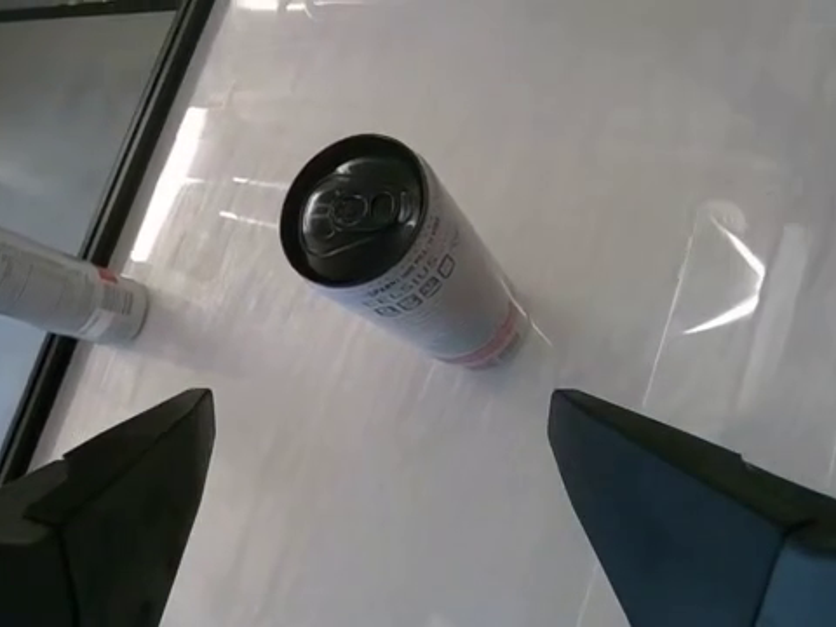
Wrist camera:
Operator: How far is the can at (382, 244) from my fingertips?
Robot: About 0.081 m.
